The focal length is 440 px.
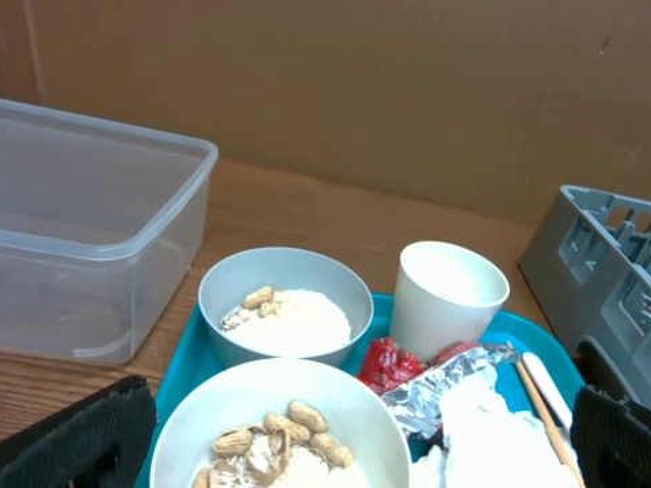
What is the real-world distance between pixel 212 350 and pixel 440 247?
17.7cm

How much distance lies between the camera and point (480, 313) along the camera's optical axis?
26.8 cm

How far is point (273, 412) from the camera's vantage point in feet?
0.843

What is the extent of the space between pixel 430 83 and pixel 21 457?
0.542 m

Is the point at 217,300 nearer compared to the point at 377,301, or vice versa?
the point at 217,300

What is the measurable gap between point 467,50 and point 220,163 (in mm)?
342

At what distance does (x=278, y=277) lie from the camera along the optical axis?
0.356 m

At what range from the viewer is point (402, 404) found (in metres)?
0.253

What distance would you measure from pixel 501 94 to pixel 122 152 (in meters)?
0.423

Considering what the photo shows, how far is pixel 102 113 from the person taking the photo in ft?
1.975

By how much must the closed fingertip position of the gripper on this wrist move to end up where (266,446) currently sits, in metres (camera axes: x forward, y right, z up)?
(0.147, -0.039, -0.076)

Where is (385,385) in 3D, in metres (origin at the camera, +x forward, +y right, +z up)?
(0.259, 0.036, -0.084)

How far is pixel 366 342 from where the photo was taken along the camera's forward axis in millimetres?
343

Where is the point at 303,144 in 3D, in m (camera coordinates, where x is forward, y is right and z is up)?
(0.587, -0.028, 0.131)

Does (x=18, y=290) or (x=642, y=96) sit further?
(x=642, y=96)

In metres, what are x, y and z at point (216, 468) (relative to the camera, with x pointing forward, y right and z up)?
(0.228, -0.055, -0.114)

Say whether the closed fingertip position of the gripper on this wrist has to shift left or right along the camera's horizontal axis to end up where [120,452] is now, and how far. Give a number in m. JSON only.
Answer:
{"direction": "left", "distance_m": 0.046}

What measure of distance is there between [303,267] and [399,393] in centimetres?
13.6

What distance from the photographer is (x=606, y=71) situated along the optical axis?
19.43 inches

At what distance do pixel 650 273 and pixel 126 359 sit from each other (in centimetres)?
52.2

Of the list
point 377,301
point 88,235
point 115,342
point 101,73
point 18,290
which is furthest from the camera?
point 101,73

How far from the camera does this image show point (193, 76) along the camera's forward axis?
562 millimetres

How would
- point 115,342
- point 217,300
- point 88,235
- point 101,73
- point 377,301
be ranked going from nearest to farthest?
point 115,342, point 217,300, point 377,301, point 88,235, point 101,73

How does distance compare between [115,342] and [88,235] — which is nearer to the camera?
[115,342]

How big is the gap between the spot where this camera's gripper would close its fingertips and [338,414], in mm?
168

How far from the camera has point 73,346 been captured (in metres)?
0.285

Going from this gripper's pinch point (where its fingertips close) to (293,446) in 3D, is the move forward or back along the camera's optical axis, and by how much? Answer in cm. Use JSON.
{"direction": "forward", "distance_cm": 15.0}
